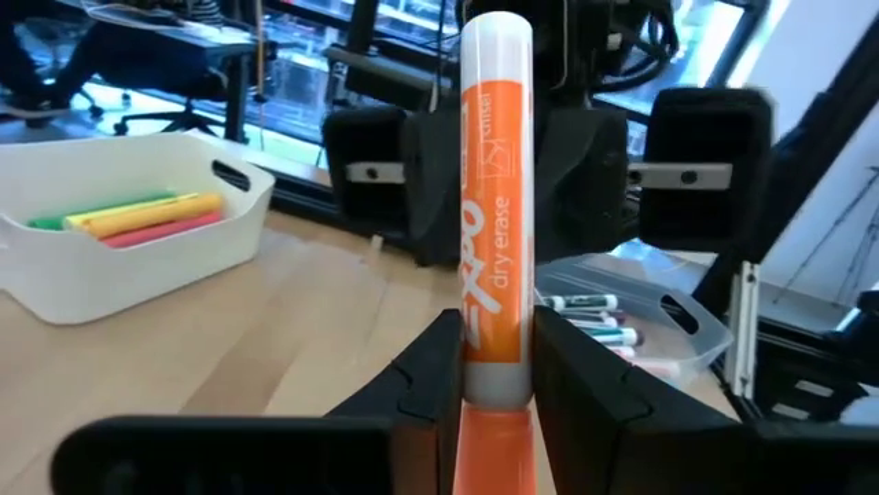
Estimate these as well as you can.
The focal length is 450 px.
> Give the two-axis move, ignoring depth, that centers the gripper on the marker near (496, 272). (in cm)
You'd go 0.1 cm right and 1.8 cm up.
